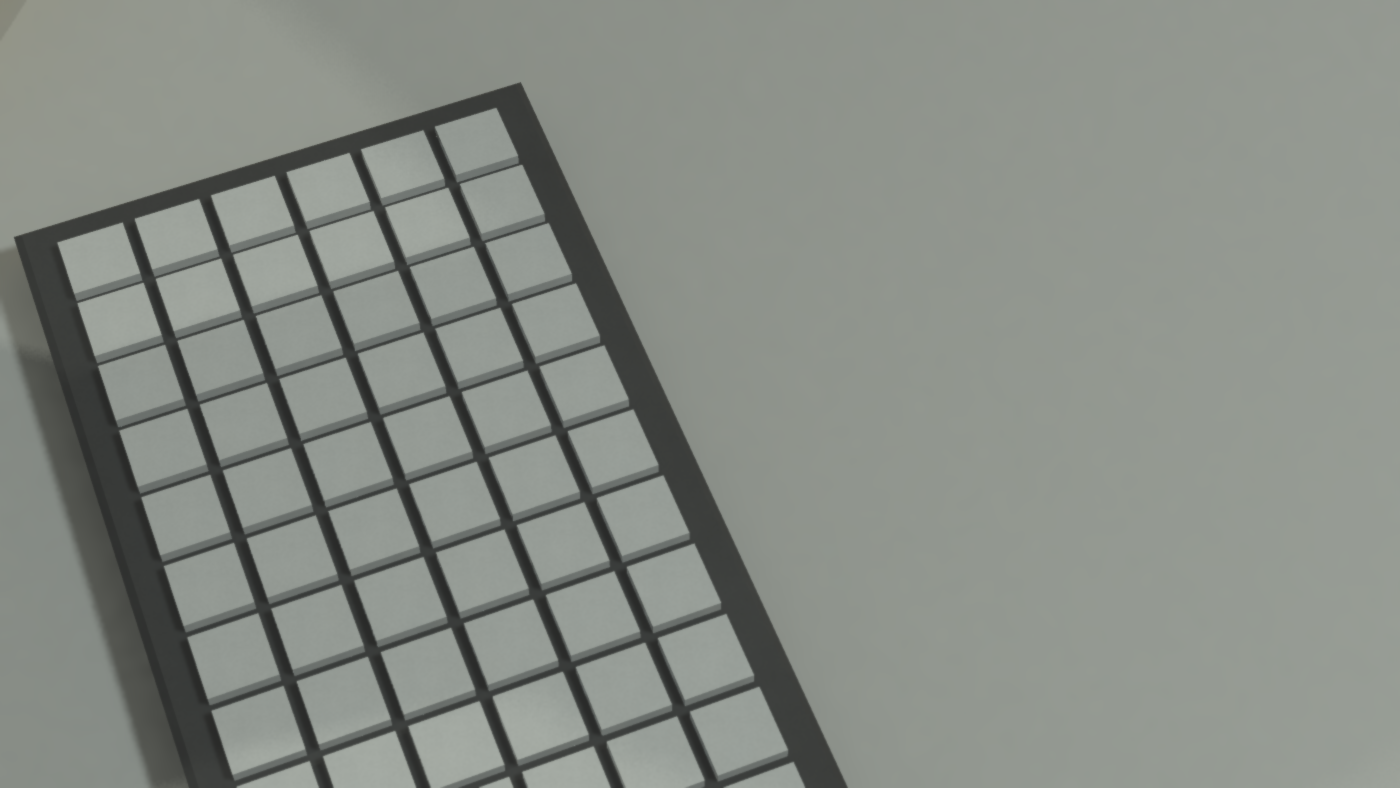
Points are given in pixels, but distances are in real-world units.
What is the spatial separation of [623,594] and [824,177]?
137 millimetres

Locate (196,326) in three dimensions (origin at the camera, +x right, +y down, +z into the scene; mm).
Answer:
(-118, -16, 626)

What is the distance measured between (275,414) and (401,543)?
46 millimetres

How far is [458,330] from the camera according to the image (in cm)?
62.4

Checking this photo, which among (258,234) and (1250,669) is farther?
(258,234)

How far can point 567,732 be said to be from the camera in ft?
1.864

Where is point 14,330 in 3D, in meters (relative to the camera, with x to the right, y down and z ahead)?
(-0.166, -0.015, 0.645)

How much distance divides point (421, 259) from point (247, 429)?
6.2 centimetres

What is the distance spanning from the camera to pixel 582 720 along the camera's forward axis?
570mm

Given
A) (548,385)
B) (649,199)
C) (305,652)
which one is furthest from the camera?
(649,199)

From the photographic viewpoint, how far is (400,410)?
61.6cm

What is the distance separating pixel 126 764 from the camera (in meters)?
0.583

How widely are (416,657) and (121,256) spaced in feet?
0.431

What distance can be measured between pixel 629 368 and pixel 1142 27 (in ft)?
0.576

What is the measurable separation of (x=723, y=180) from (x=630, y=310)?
0.046 metres

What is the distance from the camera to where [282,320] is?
2.053ft

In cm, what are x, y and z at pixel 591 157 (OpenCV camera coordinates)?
(-2.7, -6.0, 67.3)

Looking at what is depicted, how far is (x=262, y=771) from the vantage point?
567 mm

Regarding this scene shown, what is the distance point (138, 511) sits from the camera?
601 mm

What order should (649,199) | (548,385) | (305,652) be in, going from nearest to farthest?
(305,652), (548,385), (649,199)

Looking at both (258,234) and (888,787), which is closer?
(888,787)

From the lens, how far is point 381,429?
0.613 meters
